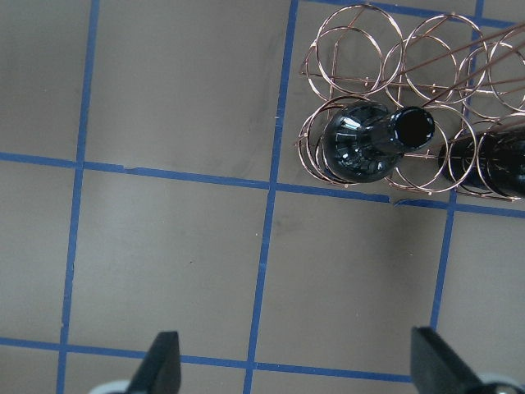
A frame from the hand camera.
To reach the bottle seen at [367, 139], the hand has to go right.
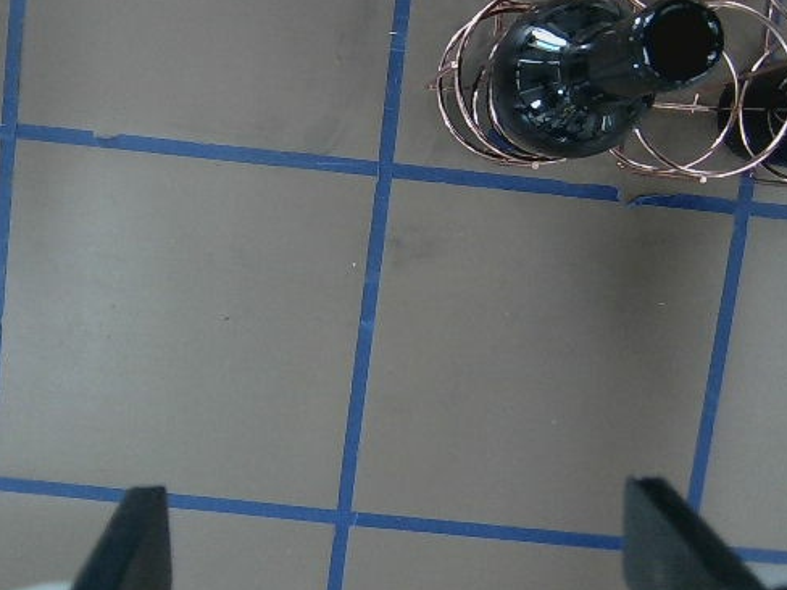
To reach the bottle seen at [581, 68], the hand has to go right.
